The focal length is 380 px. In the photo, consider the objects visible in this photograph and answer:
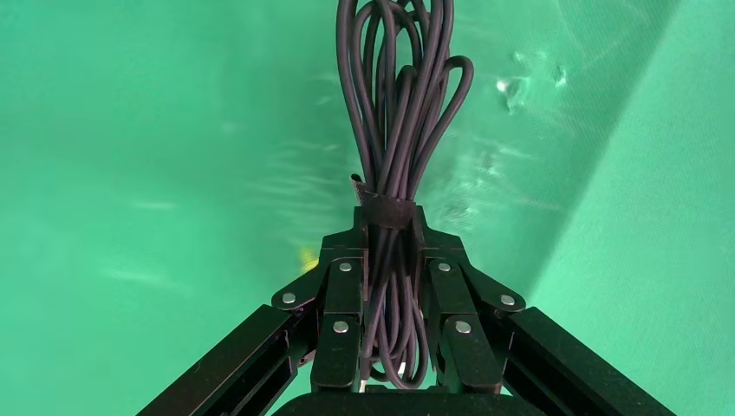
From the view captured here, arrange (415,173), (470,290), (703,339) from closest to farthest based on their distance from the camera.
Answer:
(470,290) → (415,173) → (703,339)

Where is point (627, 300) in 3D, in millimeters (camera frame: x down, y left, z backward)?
(44, -128, -185)

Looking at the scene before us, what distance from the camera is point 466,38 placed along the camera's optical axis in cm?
16.3

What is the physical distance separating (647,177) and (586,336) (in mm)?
83

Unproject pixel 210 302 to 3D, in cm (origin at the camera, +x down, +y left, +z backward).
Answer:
(4.6, 8.1, -19.3)

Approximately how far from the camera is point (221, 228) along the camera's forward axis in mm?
185

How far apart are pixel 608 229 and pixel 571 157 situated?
0.131 feet

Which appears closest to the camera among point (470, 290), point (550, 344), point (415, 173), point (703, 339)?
point (550, 344)

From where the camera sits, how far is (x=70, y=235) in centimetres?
18.8

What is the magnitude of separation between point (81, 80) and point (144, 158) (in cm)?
4.4

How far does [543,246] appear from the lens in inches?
7.12

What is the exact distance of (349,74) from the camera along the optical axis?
0.457ft

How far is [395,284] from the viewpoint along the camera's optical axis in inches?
6.01

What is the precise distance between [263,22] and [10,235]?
0.547ft

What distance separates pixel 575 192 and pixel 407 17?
110 mm

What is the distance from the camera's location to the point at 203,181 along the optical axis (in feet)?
0.591

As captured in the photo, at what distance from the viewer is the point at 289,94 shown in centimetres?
17.1

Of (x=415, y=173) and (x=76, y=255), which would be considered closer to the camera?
(x=415, y=173)

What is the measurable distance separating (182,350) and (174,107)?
0.410ft

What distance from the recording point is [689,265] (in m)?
0.180

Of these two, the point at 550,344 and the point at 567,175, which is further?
the point at 567,175

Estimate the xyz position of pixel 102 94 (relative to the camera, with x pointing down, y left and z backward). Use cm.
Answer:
(-5.5, 12.3, -17.4)

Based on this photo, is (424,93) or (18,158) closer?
(424,93)
